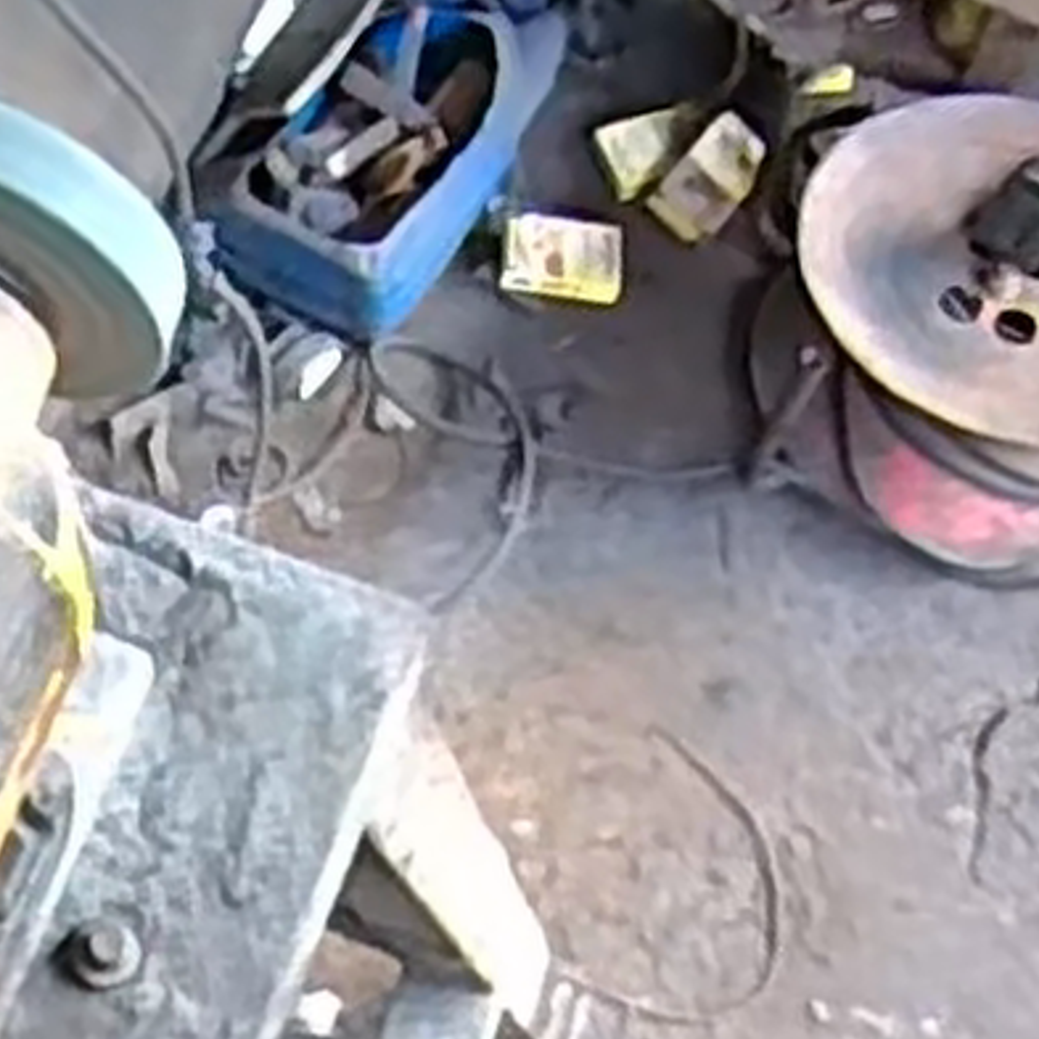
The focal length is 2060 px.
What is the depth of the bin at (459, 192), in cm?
158.6
